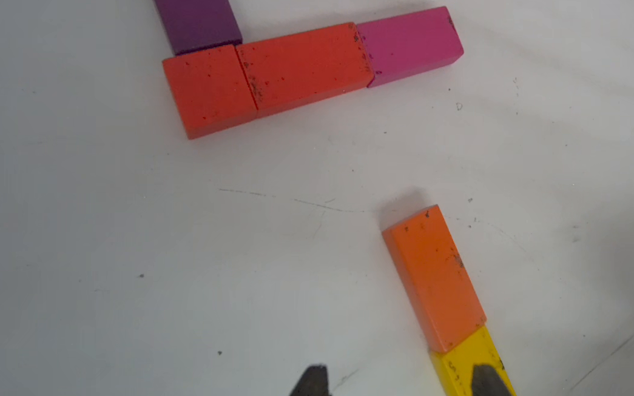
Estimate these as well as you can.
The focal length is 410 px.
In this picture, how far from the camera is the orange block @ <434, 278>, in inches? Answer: ~7.5 inches
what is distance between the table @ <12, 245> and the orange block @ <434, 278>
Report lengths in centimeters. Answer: ~16.6 centimeters
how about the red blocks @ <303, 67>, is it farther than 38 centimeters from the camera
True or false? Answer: false
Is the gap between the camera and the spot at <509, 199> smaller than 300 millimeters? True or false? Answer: true
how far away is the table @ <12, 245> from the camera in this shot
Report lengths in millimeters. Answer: ~176 millimeters
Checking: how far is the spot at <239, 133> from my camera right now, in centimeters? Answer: ~19.7 centimeters
